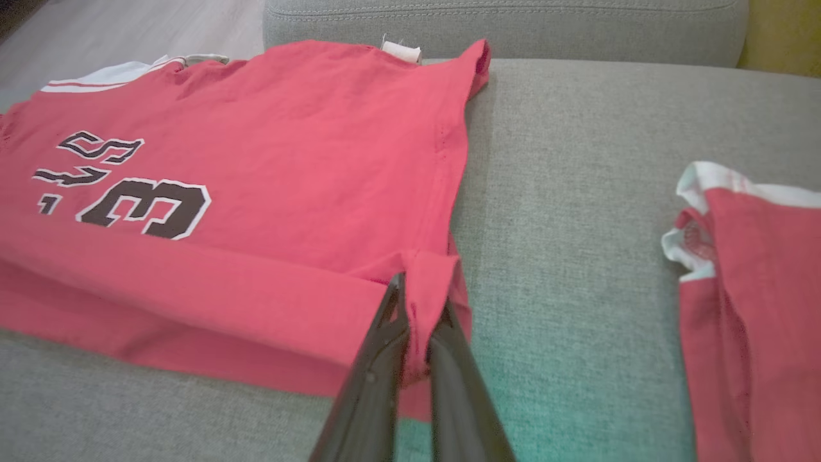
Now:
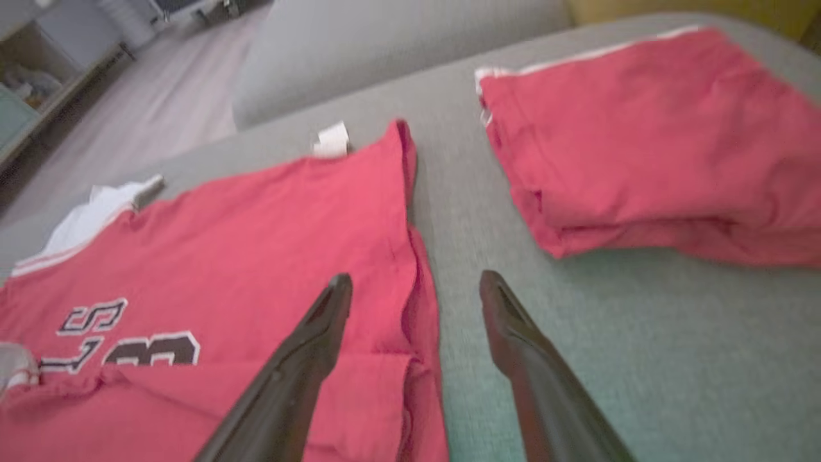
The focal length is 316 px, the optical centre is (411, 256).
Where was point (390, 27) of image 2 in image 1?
out of view
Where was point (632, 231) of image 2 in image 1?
out of view
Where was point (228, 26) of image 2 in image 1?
out of view
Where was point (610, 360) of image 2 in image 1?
out of view
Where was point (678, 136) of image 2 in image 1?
out of view
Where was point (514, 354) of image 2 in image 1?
on the gripper
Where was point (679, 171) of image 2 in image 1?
out of view
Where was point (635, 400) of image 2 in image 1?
out of view
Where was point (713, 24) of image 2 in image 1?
out of view
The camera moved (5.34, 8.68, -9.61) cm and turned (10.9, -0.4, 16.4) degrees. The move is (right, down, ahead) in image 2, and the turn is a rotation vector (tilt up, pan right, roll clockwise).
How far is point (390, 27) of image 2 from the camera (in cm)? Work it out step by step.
Same point in image 1: out of view, so can't triangulate
Depth by eye ≈ 45.2 cm
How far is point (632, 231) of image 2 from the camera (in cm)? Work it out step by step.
Same point in image 1: out of view, so can't triangulate
Depth by eye ≈ 13.6 cm
